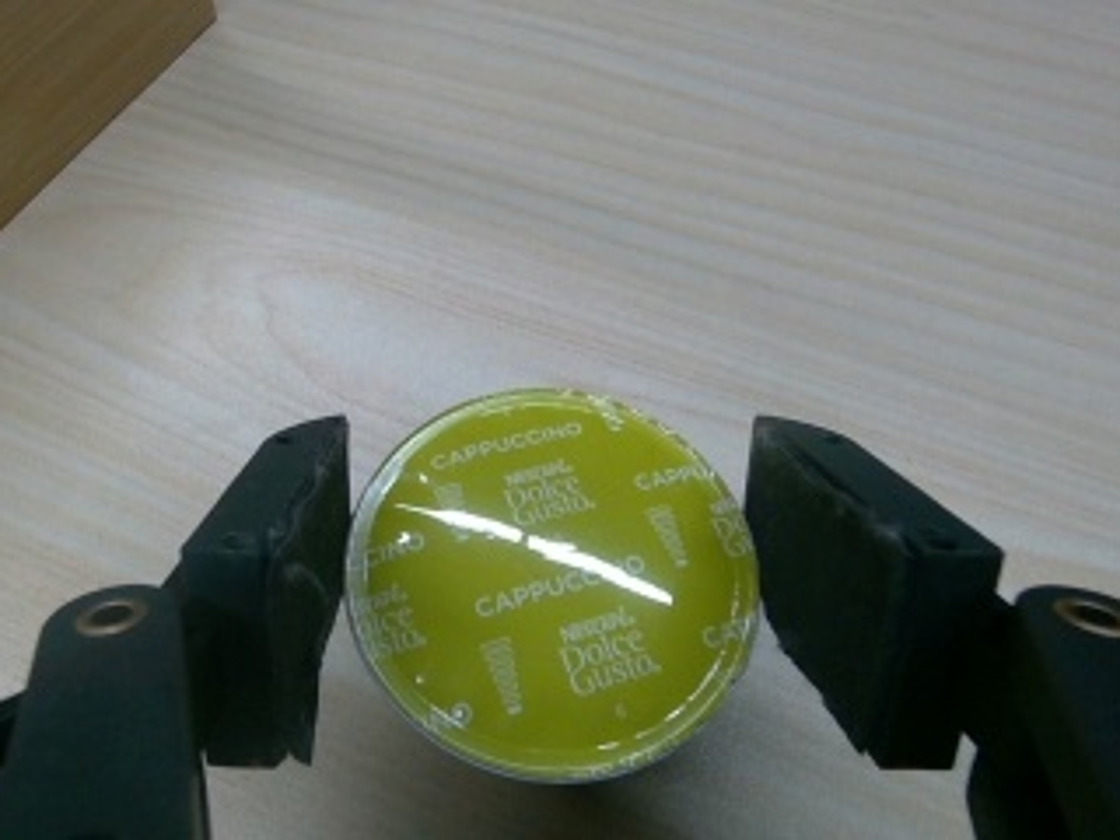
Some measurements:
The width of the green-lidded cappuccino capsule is 4 centimetres.
